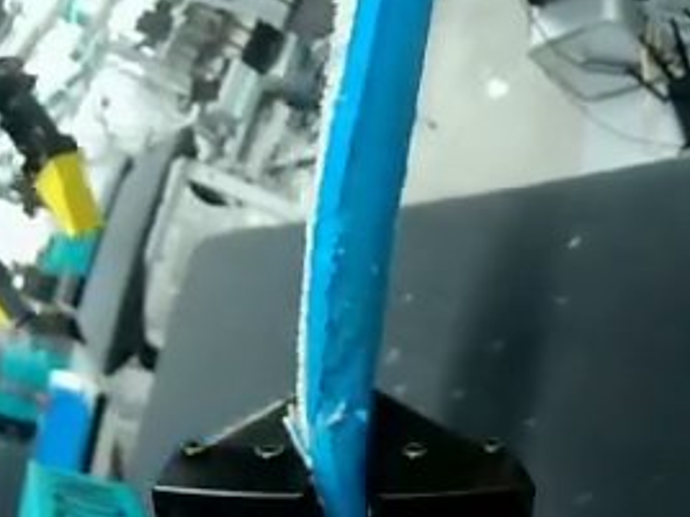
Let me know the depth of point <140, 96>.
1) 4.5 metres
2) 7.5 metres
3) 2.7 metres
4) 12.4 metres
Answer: 1)
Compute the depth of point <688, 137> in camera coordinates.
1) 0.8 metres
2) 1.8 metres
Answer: 1)
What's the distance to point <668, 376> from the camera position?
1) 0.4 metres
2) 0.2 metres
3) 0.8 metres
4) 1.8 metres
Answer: 2)
